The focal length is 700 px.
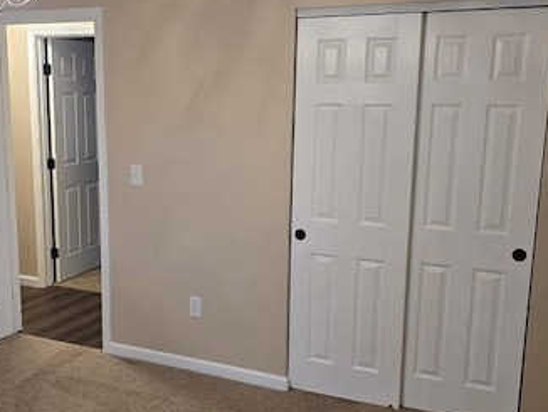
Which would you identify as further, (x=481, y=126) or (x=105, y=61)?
(x=105, y=61)

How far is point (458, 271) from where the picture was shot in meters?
3.49

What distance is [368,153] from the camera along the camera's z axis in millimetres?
3545

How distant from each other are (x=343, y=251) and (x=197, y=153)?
37.9 inches

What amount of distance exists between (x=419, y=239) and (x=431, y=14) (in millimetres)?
1054

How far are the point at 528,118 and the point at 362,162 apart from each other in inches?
30.2

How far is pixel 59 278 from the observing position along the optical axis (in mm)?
5862

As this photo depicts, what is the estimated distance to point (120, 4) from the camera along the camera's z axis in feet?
12.9

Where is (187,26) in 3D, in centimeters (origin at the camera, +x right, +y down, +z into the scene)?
(-47, -96, 380)

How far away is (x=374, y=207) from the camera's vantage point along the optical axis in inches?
141

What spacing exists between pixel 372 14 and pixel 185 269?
1699 millimetres

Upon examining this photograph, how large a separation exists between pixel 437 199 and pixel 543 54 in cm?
77

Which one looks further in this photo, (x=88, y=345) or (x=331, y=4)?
(x=88, y=345)

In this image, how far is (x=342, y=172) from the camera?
11.9 feet

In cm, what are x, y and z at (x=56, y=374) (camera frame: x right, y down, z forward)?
(-126, 97, 393)

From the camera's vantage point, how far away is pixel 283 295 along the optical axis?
3.82m

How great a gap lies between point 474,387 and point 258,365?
1.14 metres

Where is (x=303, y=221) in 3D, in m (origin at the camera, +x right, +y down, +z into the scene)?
(0.15, 0.08, 3.72)

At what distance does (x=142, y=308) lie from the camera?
4.19 m

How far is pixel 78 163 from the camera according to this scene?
594 cm

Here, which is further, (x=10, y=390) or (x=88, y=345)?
(x=88, y=345)
